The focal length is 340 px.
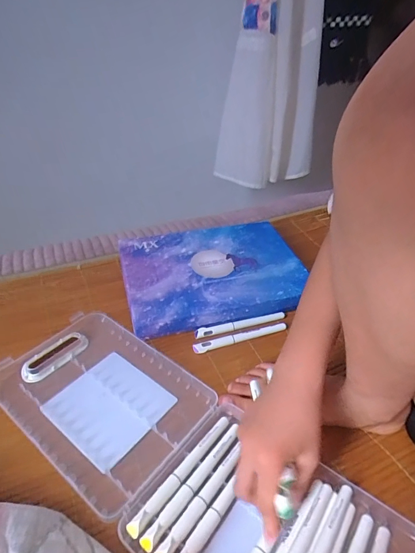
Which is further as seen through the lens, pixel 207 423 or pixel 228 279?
pixel 228 279

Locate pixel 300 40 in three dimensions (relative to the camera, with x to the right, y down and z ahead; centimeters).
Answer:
(22.0, -55.8, 81.6)

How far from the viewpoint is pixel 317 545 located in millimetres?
266

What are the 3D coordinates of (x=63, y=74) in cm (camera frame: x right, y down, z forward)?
(-18.4, -25.9, 44.1)

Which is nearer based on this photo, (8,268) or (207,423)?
(207,423)

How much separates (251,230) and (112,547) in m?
0.461

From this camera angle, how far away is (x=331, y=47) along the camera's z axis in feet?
2.812

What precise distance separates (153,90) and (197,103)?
0.183m

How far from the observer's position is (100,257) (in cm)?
58.9

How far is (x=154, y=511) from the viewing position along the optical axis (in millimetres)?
286

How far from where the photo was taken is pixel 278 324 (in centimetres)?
47.7

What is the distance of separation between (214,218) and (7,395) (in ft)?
1.493

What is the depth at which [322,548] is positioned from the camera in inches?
10.40

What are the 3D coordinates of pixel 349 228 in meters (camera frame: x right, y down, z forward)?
(0.064, -0.022, 0.156)

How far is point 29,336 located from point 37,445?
0.558ft

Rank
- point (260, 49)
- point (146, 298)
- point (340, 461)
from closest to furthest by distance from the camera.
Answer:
1. point (340, 461)
2. point (146, 298)
3. point (260, 49)

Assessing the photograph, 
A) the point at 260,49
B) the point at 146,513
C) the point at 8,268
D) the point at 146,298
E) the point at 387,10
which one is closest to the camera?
the point at 146,513

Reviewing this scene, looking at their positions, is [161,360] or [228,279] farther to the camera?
[228,279]

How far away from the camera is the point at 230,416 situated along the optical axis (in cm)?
37.5

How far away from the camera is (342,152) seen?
139mm

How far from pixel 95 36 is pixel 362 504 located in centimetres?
51.3

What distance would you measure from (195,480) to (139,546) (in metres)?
0.064

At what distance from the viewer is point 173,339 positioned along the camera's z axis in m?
0.463
